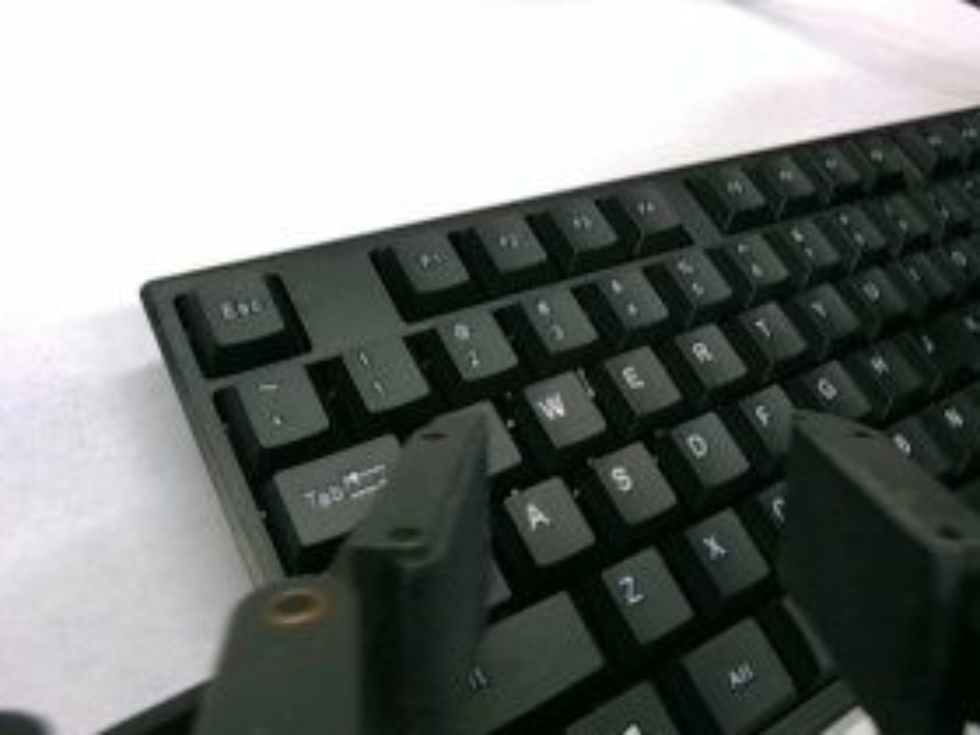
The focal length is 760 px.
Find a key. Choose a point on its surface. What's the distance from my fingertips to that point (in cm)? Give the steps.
Where the fingertips would meet: at (642, 470), depth ~ 11.4 cm
Key: at (729, 687), depth ~ 13.0 cm
Ahead = object depth - fingertip depth = 13.0 - 11.4 = 1.6 cm
Right of the fingertips ~ 1.6 cm
Down from the fingertips ~ 3.8 cm
Straight-line distance = sqrt(ahead**2 + right**2 + down**2) = sqrt(1.6**2 + 1.6**2 + 3.8**2) = 4.4 cm
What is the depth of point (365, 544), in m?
0.072
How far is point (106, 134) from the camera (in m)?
0.178
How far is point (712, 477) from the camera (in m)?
0.149
